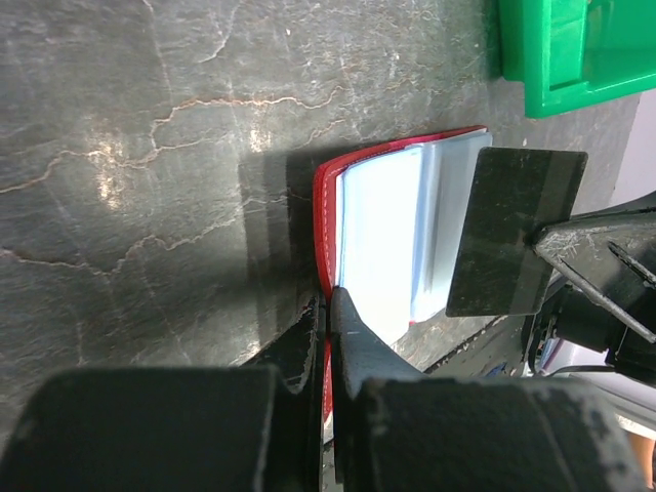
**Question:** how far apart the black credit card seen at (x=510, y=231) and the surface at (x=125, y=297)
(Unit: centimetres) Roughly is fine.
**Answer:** 16

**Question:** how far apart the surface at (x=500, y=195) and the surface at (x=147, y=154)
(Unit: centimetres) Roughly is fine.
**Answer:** 15

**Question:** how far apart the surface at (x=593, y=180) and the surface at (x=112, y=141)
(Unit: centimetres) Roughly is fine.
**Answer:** 57

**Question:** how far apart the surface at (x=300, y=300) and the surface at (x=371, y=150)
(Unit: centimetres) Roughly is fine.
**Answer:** 7

